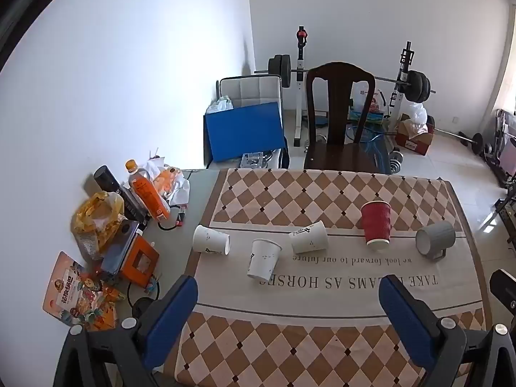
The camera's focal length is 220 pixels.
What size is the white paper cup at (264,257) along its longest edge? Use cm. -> It's about 9.7 centimeters long.
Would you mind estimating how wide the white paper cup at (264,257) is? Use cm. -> Best guess: 6.3 centimeters.
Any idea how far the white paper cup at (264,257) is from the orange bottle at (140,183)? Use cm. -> About 39.9 centimeters apart.
